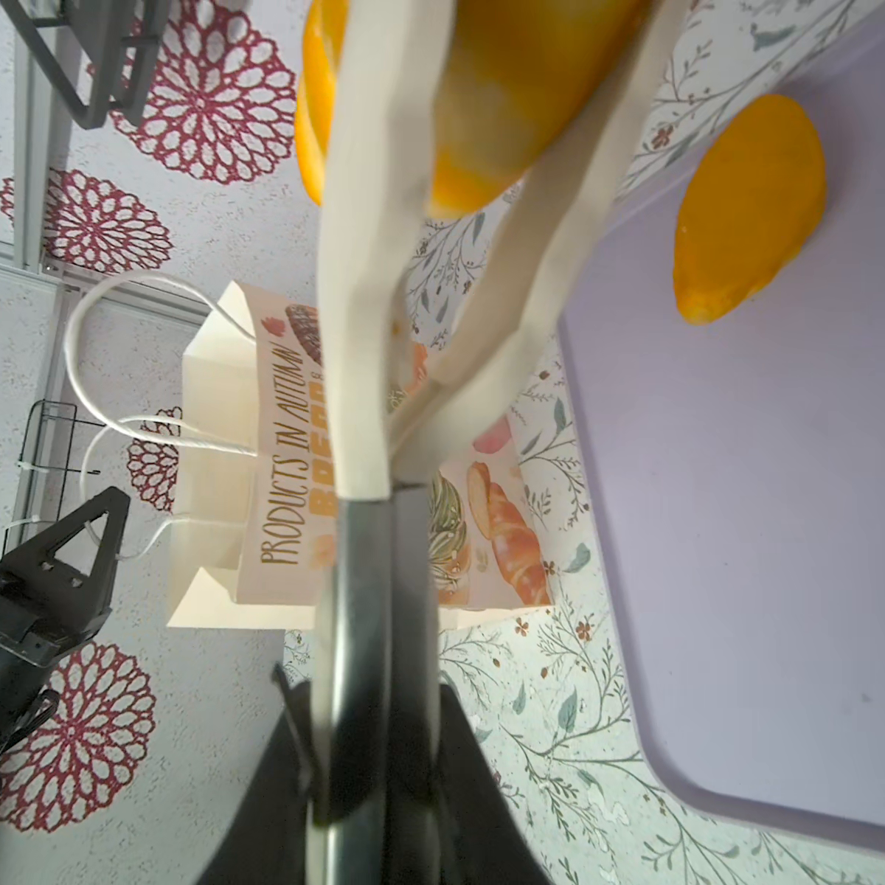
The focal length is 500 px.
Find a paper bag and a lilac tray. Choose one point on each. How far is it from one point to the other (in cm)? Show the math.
Paper bag: at (254, 548), depth ≈ 24.9 cm
Lilac tray: at (834, 450), depth ≈ 26.4 cm
Difference in the image plane ≈ 31.0 cm
Depth difference = 26.4 − 24.9 = 1.5 cm
Straight-line distance = √(difference in the image plane² + depth difference²) = √(31.0² + 1.5²) = 31.0 cm
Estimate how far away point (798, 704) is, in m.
0.261
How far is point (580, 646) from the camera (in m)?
0.370
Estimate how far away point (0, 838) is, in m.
0.595
